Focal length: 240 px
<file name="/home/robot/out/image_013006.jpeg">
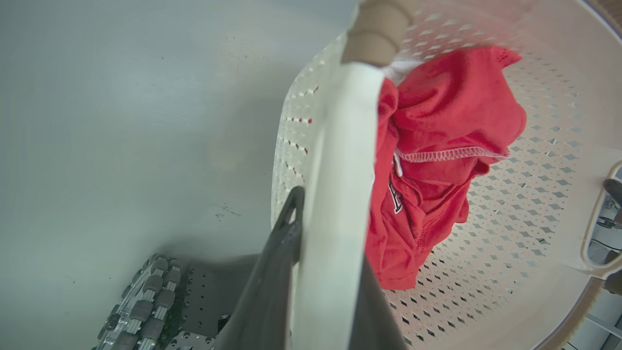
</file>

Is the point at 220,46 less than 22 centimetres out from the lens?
No.
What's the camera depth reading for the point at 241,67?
About 30.2 centimetres.
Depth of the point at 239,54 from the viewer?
About 29.4 centimetres.
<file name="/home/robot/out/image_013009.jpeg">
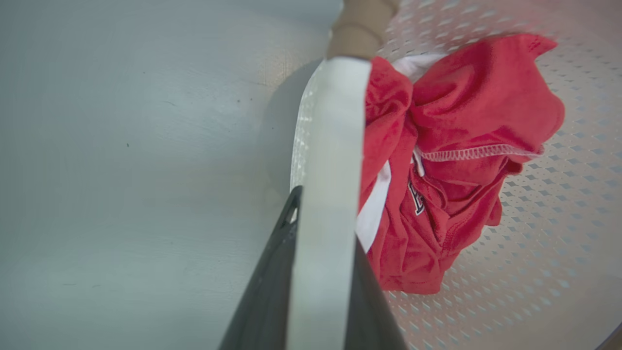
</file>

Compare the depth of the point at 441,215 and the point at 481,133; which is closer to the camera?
The point at 481,133.
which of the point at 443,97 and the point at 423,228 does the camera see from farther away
The point at 423,228.
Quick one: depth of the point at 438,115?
About 15.0 centimetres.
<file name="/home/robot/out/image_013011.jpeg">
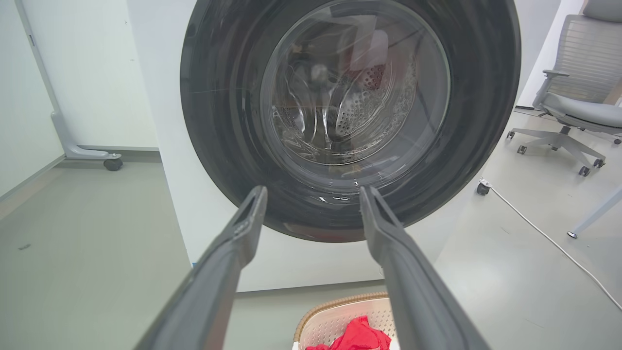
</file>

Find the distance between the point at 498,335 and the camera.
About 60.5 centimetres.
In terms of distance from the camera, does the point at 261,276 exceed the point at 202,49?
Yes.
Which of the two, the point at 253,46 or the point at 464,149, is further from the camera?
The point at 464,149.
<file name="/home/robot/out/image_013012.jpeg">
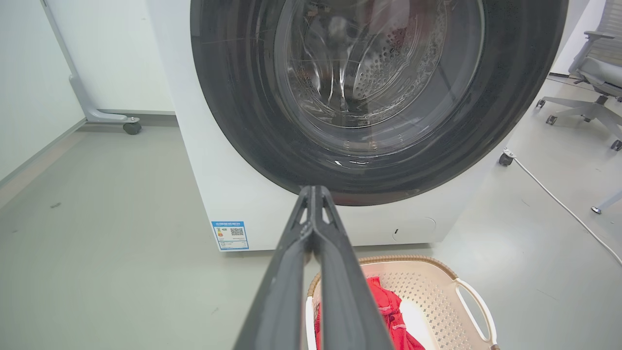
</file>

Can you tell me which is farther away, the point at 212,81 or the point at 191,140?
The point at 191,140.
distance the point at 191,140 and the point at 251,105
About 13.1 centimetres.
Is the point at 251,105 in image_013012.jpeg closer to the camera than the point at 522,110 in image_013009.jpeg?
No.
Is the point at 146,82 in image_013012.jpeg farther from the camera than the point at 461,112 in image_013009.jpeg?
Yes.
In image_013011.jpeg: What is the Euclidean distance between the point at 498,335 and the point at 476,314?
About 6.7 centimetres.
